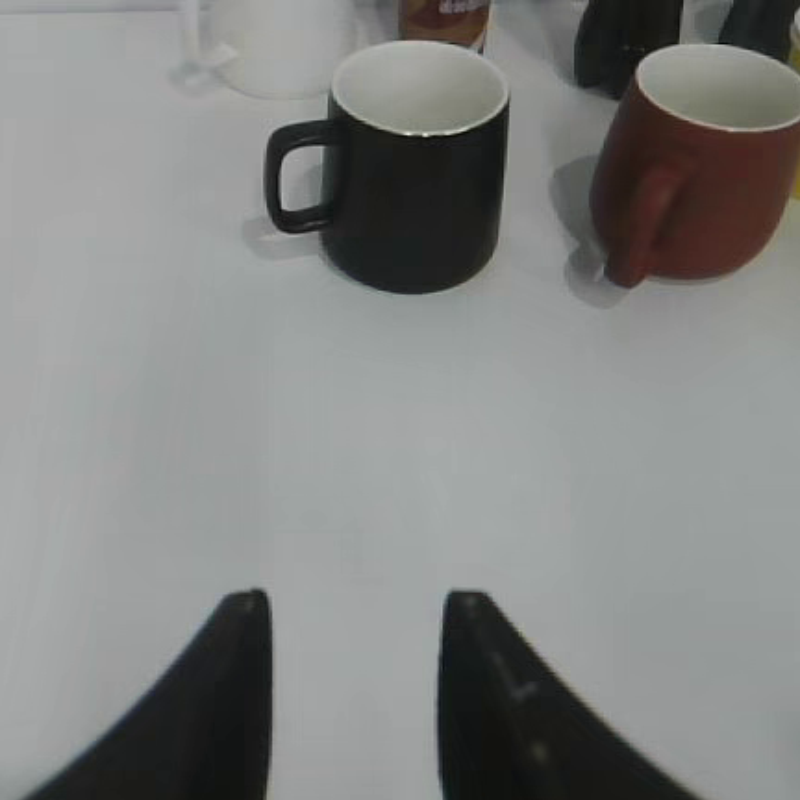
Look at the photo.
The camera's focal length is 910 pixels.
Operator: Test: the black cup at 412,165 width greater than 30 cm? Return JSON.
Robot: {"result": false}
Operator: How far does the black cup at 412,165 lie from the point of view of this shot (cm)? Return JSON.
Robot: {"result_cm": 38.6}
